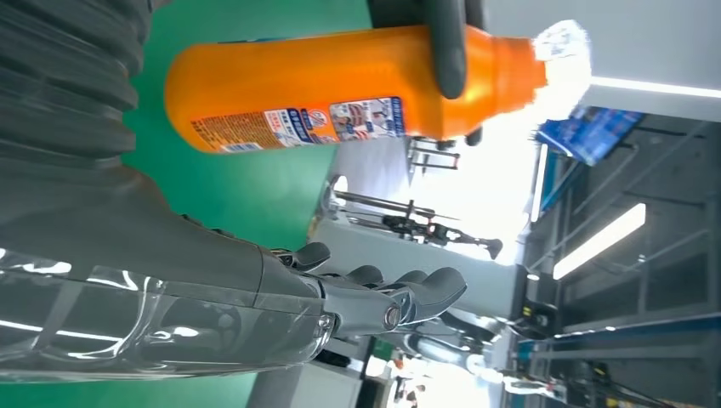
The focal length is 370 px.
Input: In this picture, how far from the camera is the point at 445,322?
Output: 159.2 centimeters
